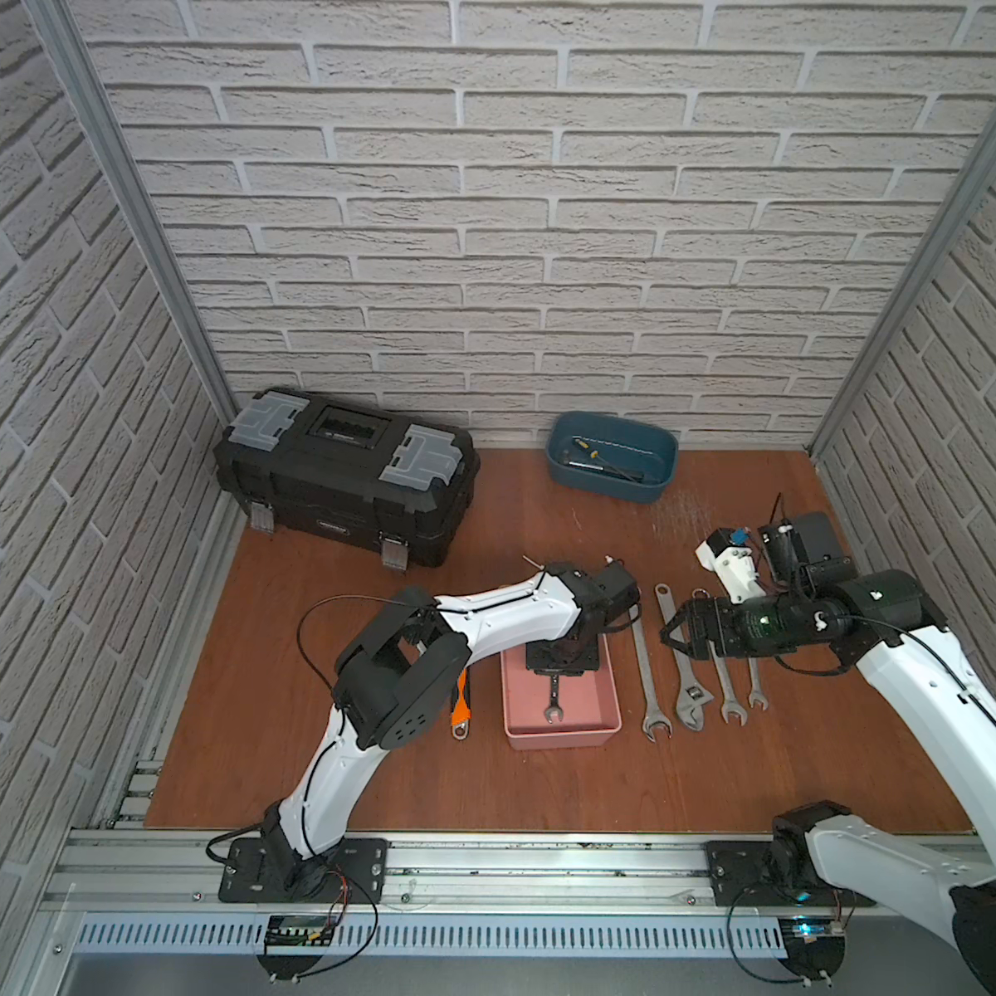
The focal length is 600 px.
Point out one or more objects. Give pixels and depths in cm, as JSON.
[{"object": "black plastic toolbox", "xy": [427, 476], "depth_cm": 93.8}, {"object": "teal plastic bin", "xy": [621, 456], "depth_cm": 121.4}, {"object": "screwdriver in teal bin", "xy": [596, 454], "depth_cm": 120.3}]
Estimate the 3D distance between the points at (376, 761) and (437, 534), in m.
0.415
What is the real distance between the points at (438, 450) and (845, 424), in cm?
80.1
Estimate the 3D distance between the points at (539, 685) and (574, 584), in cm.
28.4
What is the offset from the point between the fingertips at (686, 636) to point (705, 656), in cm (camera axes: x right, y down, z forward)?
-0.9, 0.3, -9.2
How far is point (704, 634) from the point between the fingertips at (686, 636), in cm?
9.6
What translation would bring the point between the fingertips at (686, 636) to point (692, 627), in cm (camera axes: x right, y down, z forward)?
-2.1, -3.0, -9.0
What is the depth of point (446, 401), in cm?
118.0
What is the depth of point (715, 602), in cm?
65.3
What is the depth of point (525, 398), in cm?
118.6
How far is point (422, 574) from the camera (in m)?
1.038
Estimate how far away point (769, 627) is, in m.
0.618
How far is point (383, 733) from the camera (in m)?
0.526
